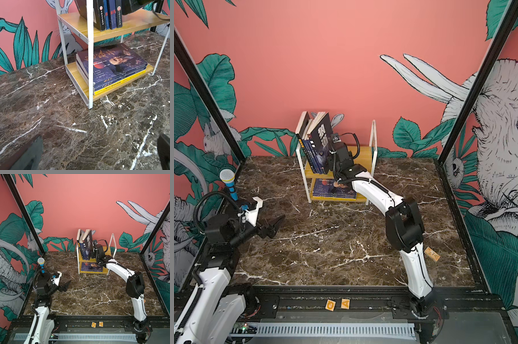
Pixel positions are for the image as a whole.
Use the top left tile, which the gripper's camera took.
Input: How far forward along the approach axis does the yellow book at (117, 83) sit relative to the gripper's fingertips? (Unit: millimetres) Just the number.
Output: 261
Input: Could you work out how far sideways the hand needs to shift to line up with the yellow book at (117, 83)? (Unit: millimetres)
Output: right by 64
